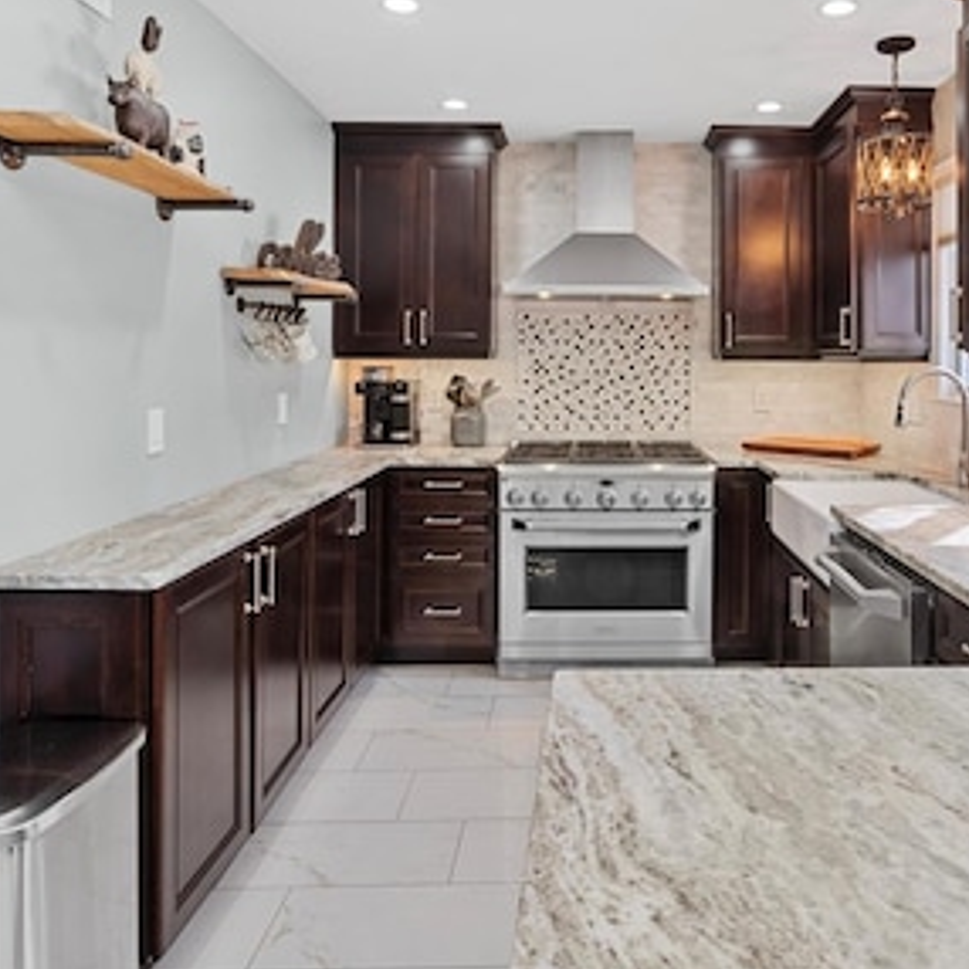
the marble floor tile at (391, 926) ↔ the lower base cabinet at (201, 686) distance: 2.0 ft.
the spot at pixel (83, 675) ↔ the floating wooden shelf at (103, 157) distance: 3.1 ft.
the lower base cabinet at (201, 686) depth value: 7.0 ft.
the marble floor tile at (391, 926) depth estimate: 7.2 ft.
